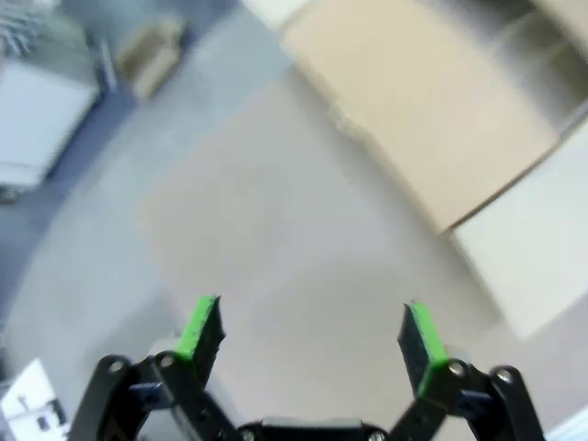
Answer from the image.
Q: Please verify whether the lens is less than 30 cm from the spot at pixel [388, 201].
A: No.
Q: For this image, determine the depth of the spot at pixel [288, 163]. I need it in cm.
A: 41.1 cm.
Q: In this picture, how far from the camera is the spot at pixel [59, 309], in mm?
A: 2107 mm.
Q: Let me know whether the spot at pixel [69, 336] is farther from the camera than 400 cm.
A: No.
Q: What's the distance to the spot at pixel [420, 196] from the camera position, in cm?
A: 25.2 cm.
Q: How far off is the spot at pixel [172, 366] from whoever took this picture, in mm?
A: 93 mm.
